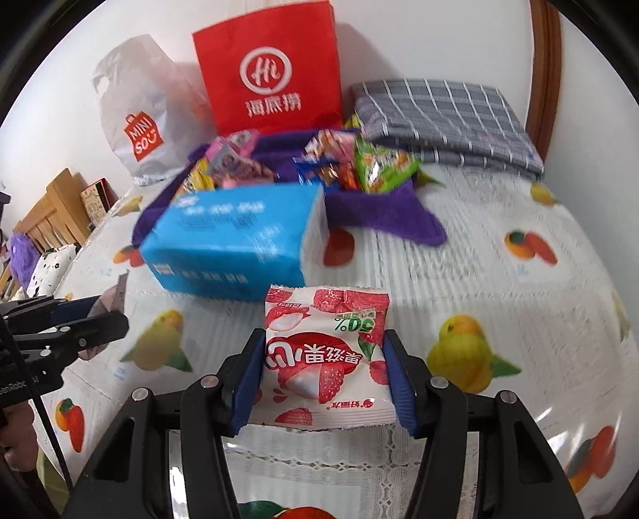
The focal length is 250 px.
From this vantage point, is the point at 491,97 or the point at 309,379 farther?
the point at 491,97

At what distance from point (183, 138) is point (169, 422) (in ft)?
1.535

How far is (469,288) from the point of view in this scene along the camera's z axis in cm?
18.0

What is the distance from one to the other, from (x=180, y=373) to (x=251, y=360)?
111mm

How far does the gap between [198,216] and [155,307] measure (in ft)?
0.337

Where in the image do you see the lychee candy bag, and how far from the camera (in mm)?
(323,351), 103 mm

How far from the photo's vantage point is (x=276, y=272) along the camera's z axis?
161 mm

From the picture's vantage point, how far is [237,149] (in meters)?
0.287

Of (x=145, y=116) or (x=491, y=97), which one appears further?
(x=491, y=97)

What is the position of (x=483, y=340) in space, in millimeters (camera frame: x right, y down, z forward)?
(118, 51, 149)

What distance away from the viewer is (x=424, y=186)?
0.914ft

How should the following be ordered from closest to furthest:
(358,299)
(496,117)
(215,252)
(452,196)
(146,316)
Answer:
1. (358,299)
2. (215,252)
3. (146,316)
4. (452,196)
5. (496,117)

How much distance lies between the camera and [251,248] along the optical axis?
0.502 ft

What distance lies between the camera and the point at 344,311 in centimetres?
11.5

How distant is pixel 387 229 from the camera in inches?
9.00

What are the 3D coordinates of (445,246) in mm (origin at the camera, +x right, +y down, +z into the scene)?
(115, -23, 213)

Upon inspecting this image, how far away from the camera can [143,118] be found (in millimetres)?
291

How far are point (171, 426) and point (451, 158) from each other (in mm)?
403
